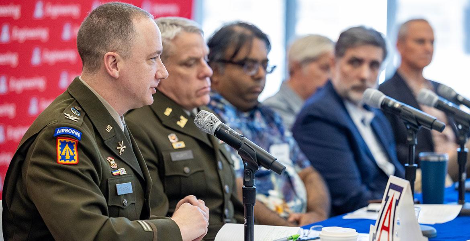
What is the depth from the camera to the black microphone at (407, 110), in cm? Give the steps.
Edge pixels: (363, 93), (443, 131)
Physical size across the view ≈ 34.7 cm
Size in the image = √((443 − 363)² + (131 − 93)²) = 89 px
Focal length ≈ 1110 px
Distance from the camera = focal length × physical size ÷ size in the image = 1110 × 34.7 ÷ 89 = 432.8 cm
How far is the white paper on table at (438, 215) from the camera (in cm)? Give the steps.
Edge pixels: (414, 206), (461, 206)
Physical size across the view ≈ 19.9 cm
Size in the image = 461 − 414 = 47 px
Distance from the camera = focal length × physical size ÷ size in the image = 1110 × 19.9 ÷ 47 = 470.0 cm
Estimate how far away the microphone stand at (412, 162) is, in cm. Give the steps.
Edge pixels: (414, 123), (412, 194)
Physical size across the view ≈ 27.6 cm
Size in the image = √((414 − 412)² + (194 − 123)²) = 71 px
Distance from the camera = focal length × physical size ÷ size in the image = 1110 × 27.6 ÷ 71 = 431.5 cm
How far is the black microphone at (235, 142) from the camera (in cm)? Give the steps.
Edge pixels: (196, 115), (283, 172)
Physical size across the view ≈ 30.0 cm
Size in the image = √((283 − 196)² + (172 − 115)²) = 104 px
Distance from the camera = focal length × physical size ÷ size in the image = 1110 × 30.0 ÷ 104 = 320.2 cm
